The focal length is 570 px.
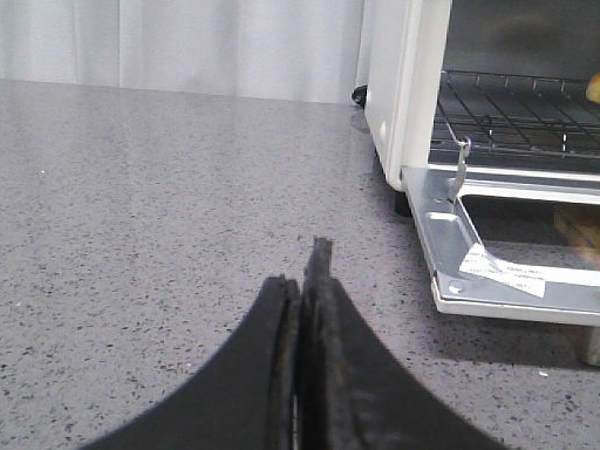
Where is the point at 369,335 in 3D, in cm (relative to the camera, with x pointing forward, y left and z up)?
(9.5, -1.1, -1.8)

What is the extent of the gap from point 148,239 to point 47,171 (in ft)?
0.51

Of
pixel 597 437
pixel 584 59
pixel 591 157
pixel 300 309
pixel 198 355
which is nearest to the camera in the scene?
pixel 300 309

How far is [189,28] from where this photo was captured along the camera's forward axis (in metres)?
0.71

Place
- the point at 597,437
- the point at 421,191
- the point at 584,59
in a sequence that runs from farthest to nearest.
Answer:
the point at 584,59
the point at 421,191
the point at 597,437

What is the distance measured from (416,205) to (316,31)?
446 mm

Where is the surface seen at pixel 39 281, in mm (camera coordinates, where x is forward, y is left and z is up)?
(312, 138, -30)

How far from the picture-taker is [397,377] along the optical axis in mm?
81

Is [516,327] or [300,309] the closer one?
[300,309]

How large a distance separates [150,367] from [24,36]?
2.045ft

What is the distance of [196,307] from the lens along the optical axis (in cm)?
29.7

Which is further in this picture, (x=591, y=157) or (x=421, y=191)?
(x=591, y=157)

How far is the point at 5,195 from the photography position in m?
0.41

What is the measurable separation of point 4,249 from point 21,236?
0.060 ft

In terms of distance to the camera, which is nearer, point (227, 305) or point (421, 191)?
point (227, 305)

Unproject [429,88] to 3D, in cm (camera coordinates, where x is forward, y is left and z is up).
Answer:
(36.6, -8.4, 8.8)

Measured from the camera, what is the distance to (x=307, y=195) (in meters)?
0.45

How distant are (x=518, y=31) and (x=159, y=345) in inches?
19.02

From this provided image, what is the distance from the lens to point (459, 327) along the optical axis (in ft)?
0.96

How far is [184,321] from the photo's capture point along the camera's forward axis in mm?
286

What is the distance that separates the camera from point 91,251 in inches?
13.56

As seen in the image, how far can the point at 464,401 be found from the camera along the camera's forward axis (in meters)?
0.24
